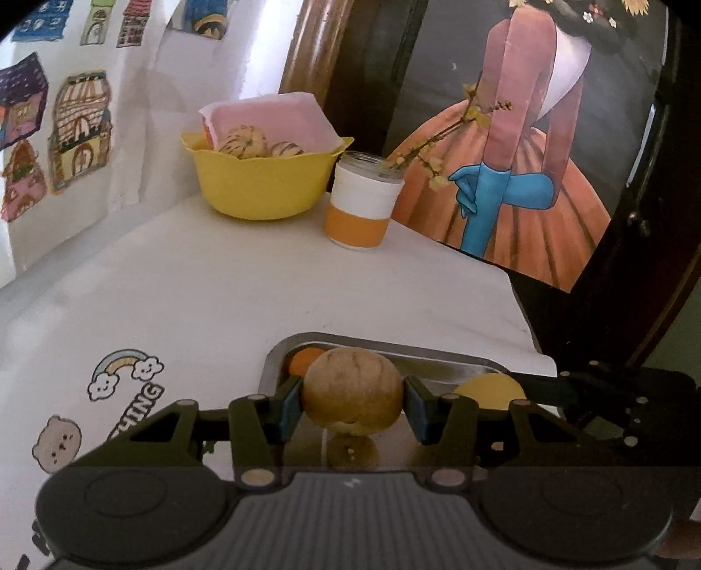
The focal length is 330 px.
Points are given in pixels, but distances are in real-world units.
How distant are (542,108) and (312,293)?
0.648m

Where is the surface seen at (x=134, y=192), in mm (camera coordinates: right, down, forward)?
(-245, -125, 289)

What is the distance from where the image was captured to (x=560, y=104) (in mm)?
502

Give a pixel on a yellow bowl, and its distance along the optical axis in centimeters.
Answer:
(262, 179), 31.9 centimeters

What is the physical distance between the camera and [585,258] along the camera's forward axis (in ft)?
2.242

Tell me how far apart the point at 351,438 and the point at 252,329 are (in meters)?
0.122

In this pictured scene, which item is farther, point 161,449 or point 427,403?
point 427,403

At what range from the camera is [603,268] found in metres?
0.682

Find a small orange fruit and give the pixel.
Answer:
[302,361]

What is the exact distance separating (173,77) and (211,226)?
0.641 feet

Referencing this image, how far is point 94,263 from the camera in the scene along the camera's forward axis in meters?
0.244

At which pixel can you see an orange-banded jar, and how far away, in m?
(361,202), 0.354 m

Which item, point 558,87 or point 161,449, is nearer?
point 161,449

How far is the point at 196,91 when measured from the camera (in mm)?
320

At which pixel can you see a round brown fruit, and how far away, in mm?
(352,397), 129 mm

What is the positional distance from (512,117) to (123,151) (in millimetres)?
696

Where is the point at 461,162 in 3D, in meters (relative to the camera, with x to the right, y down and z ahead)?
(0.235, -0.306, 0.630)

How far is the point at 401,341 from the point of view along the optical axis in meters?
0.277

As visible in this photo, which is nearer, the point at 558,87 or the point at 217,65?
the point at 217,65

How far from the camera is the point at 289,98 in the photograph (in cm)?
35.9

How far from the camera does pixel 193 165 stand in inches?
15.23
